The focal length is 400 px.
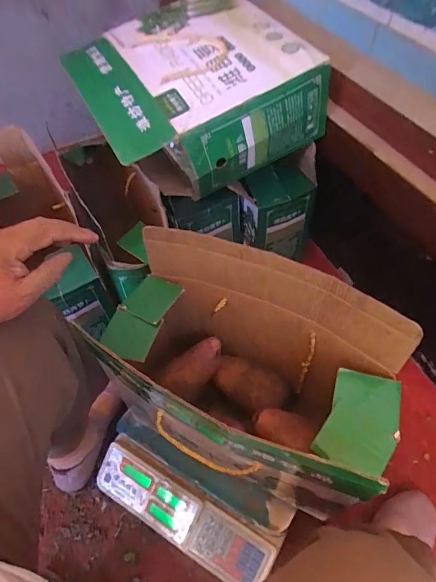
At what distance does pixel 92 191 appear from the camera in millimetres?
938

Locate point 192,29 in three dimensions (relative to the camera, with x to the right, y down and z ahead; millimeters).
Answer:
(-40, -408, 628)

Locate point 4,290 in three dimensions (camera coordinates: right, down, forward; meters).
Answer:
(-0.182, 0.000, 0.342)

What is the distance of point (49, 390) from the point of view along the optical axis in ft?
1.335

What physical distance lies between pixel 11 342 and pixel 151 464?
1.316ft

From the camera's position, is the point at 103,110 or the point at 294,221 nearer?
the point at 103,110

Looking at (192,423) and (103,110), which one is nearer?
(192,423)

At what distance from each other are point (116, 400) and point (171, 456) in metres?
0.176

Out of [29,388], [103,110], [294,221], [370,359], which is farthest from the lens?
[294,221]

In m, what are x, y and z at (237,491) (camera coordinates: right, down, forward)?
(0.031, 0.315, 0.634)

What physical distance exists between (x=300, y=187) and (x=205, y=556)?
649 millimetres

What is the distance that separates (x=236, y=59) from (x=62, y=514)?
80.1cm

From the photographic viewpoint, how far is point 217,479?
0.645m

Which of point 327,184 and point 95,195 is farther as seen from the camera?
point 95,195

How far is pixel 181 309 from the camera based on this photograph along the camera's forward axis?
2.034ft

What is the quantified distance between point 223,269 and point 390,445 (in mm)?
275

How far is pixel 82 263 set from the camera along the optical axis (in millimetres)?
653

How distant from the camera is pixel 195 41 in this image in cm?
62.6

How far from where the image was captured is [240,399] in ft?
2.085

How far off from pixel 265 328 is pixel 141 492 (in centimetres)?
36.4

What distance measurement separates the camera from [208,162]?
60.3 centimetres

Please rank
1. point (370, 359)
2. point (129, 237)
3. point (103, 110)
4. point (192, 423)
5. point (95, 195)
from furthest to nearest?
point (95, 195) > point (129, 237) > point (103, 110) > point (370, 359) > point (192, 423)

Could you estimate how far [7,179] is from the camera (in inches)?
29.60
